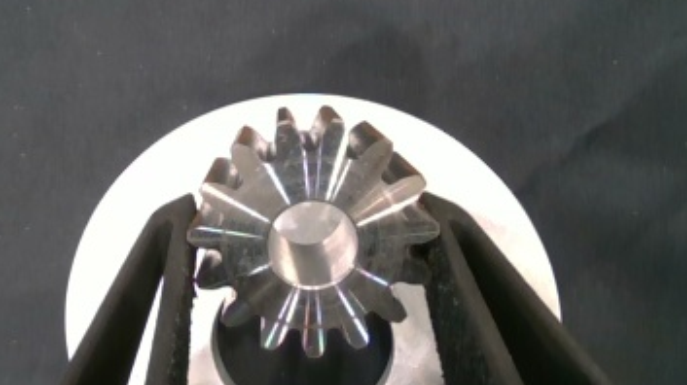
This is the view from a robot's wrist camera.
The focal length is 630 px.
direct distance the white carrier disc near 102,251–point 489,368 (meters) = 0.120
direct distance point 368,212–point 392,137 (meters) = 0.061
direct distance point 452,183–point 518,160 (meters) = 0.020
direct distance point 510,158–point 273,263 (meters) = 0.089
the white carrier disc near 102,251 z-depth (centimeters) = 16.8
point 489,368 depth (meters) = 0.086
